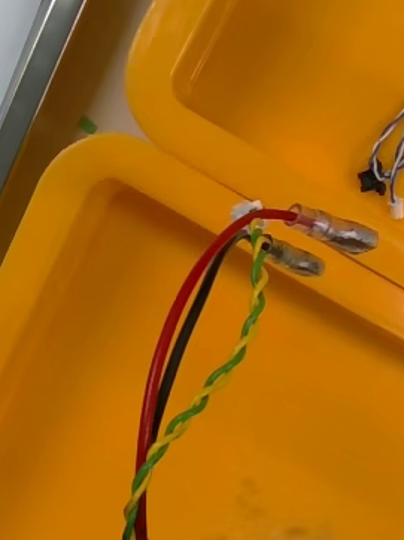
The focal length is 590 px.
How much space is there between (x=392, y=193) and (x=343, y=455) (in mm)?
128

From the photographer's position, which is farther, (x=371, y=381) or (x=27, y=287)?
(x=371, y=381)

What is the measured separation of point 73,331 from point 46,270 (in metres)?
0.076

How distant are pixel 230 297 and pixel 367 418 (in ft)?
0.299

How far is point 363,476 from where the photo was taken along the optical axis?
0.968ft

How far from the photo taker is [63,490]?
288 millimetres

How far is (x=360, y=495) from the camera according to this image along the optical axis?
29.7 centimetres

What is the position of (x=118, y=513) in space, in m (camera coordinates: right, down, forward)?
(-0.043, 0.127, 0.292)

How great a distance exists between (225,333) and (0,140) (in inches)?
5.12

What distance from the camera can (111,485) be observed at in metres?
0.289

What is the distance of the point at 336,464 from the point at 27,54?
0.768 ft

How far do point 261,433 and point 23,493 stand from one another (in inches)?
5.01

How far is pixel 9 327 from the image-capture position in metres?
0.209

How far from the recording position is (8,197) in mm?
265

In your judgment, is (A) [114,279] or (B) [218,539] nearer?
(A) [114,279]

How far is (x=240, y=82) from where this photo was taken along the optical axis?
26.2cm

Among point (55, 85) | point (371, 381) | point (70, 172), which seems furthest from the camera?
point (371, 381)

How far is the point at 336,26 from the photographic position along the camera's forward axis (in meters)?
0.261

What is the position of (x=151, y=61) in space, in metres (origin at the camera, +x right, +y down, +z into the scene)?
(-0.017, -0.066, 0.197)

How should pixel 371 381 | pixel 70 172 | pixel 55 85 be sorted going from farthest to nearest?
pixel 371 381 → pixel 55 85 → pixel 70 172

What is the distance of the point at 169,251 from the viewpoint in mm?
272

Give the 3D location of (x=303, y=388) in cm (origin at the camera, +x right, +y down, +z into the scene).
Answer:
(4.9, 5.8, 28.6)

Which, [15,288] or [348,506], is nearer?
[15,288]
